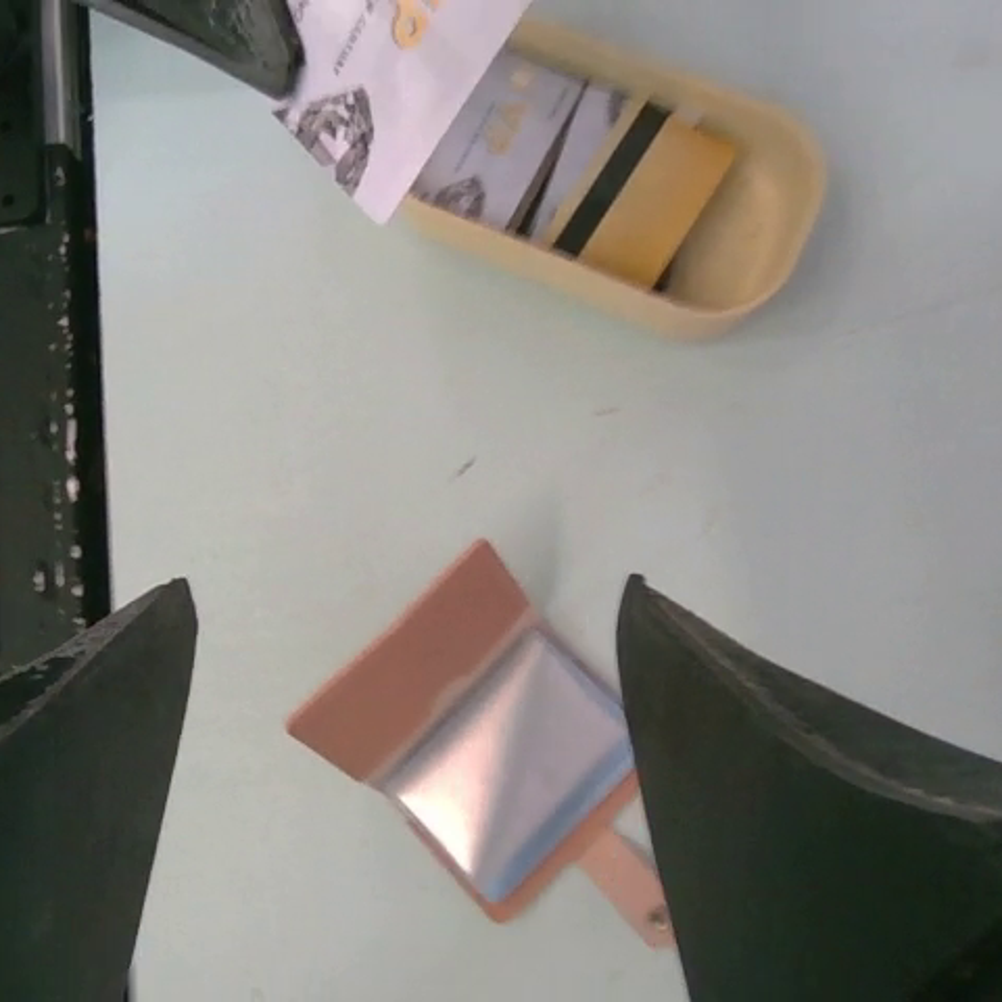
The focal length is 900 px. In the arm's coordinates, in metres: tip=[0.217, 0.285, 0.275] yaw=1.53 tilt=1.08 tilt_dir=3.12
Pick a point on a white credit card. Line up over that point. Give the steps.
White credit card: pixel (481, 176)
Where the gripper would land: (427, 643)
Error right in the picture ≈ 0.025 m
Error up in the picture ≈ 0.209 m
Picture right, in the arm's axes = (cos(yaw), sin(yaw)) = (cos(1.53), sin(1.53)) = (0.041, 0.999)
Picture up, in the arm's axes = (-sin(yaw), cos(yaw)) = (-0.999, 0.041)
Move = error right × picture right + error up × picture up = 0.025 × (0.041, 0.999) + 0.209 × (-0.999, 0.041) = (-0.208, 0.034) m
Goal = tip + move = (0.217, 0.285) + (-0.208, 0.034) = (0.009, 0.319) m
Length of the move = √((-0.208)² + 0.034²) = 0.211 m
Lined up already (within 0.02 m)? 0.211 ≥ 0.02, so no
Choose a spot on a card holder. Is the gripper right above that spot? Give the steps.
Card holder: pixel (740, 251)
Where the gripper would land: (427, 643)
Error right in the picture ≈ 0.146 m
Error up in the picture ≈ 0.181 m
Picture right, in the arm's axes = (cos(yaw), sin(yaw)) = (cos(1.53), sin(1.53)) = (0.041, 0.999)
Picture up, in the arm's axes = (-sin(yaw), cos(yaw)) = (-0.999, 0.041)
Move = error right × picture right + error up × picture up = 0.146 × (0.041, 0.999) + 0.181 × (-0.999, 0.041) = (-0.175, 0.153) m
Goal = tip + move = (0.217, 0.285) + (-0.175, 0.153) = (0.042, 0.438) m
Length of the move = √((-0.175)² + 0.153²) = 0.232 m
Lined up (within 0.02 m)? 0.232 ≥ 0.02, so no
